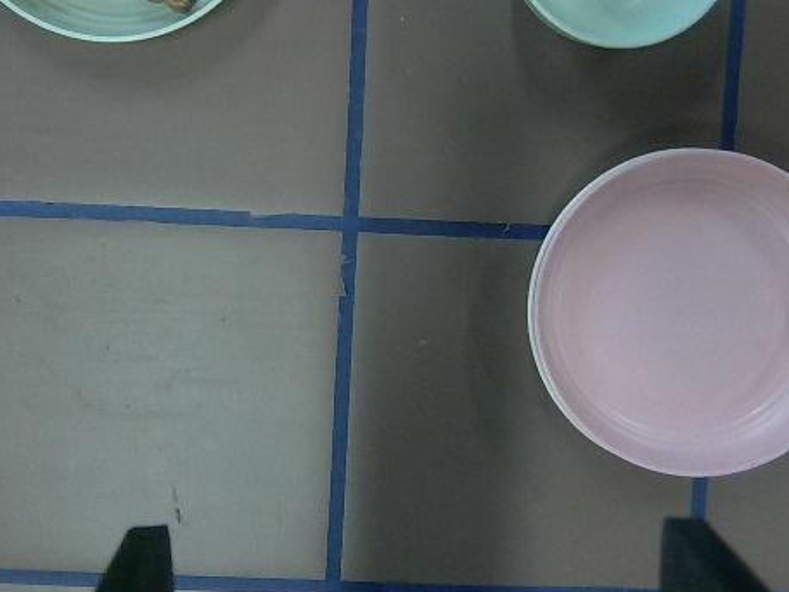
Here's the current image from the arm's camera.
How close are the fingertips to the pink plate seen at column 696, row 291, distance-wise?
About 41.3 centimeters.
